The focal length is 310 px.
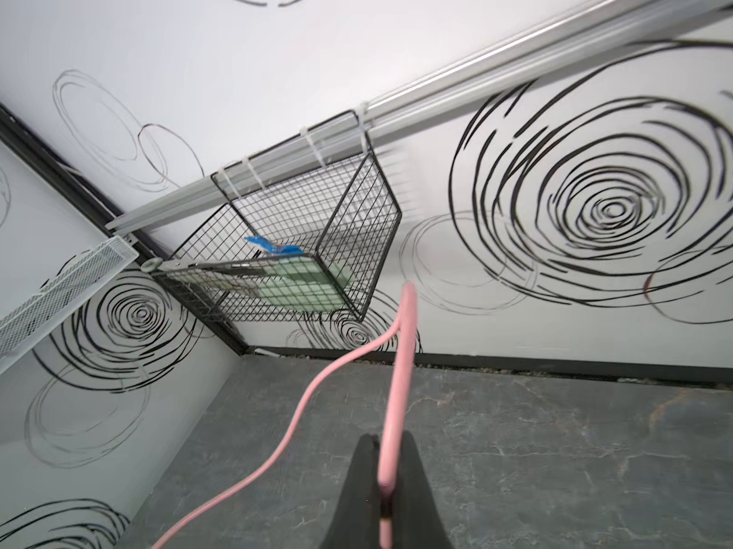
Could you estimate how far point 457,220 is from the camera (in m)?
0.40

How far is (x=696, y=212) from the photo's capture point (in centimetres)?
28.5

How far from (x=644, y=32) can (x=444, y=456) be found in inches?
19.22

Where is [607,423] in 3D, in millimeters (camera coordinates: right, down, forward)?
(316, 182, 384)

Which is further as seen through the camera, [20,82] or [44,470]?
[44,470]

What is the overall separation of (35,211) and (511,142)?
2.806 feet

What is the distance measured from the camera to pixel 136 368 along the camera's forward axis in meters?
0.74

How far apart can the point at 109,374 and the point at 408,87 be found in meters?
0.81

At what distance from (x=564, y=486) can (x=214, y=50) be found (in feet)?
2.11

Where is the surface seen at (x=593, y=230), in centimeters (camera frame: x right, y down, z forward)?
(26.1, -4.8, 33.8)

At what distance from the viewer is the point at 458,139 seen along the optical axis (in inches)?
13.05

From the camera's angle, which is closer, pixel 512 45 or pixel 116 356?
pixel 512 45

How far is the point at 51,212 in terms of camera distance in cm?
64.9

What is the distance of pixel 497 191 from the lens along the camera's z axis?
354 mm

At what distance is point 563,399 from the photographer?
0.43 metres

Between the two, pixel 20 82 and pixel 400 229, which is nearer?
pixel 400 229

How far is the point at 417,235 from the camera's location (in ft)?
1.47

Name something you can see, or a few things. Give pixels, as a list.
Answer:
- cable (401,362)
